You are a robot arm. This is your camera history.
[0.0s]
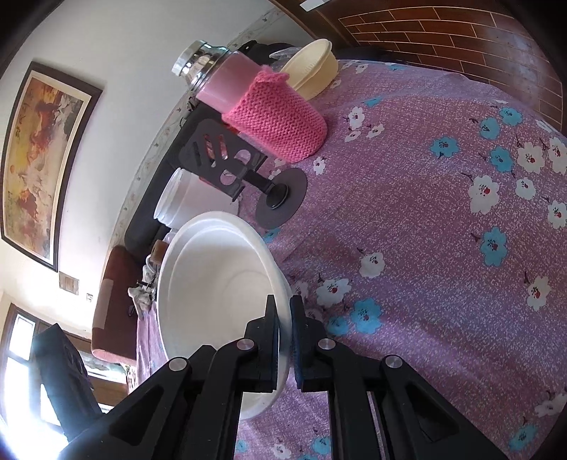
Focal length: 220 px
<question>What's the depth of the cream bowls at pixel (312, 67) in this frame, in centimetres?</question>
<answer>~23.3 cm</answer>
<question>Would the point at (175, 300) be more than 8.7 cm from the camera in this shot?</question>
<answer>yes</answer>
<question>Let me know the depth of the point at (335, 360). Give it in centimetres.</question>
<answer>~6.8 cm</answer>
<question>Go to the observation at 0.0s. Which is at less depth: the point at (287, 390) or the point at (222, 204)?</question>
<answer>the point at (287, 390)</answer>
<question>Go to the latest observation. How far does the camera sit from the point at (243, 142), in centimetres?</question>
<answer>~21.0 cm</answer>
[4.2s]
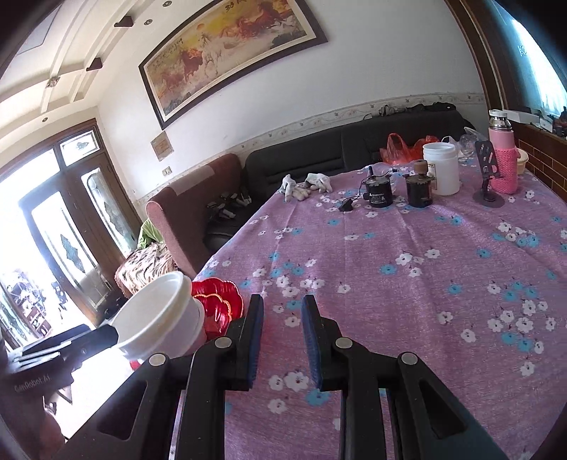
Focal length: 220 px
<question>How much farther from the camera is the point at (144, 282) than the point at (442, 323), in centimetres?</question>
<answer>~163.8 cm</answer>
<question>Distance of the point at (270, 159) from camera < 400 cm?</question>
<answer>yes</answer>
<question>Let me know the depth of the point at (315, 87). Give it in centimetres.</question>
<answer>~137.8 cm</answer>
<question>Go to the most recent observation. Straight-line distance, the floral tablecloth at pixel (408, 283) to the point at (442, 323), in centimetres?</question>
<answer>~7.9 cm</answer>
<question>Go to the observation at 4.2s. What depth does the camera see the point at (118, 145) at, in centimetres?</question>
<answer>~230.9 cm</answer>
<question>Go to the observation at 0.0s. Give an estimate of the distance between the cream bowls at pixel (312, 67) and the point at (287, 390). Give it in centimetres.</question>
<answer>~38.7 cm</answer>
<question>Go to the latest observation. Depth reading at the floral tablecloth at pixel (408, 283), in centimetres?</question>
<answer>~24.9 cm</answer>
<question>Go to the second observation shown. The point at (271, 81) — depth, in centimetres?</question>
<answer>~143.5 cm</answer>
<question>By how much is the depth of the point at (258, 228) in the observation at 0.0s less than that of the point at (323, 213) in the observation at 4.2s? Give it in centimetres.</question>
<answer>25.0 cm</answer>
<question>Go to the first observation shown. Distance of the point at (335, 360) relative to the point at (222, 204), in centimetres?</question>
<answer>~27.2 cm</answer>
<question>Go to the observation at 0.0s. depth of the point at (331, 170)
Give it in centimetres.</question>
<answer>~21.0 cm</answer>
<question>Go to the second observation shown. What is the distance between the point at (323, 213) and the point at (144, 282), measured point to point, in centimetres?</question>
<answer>~199.5 cm</answer>
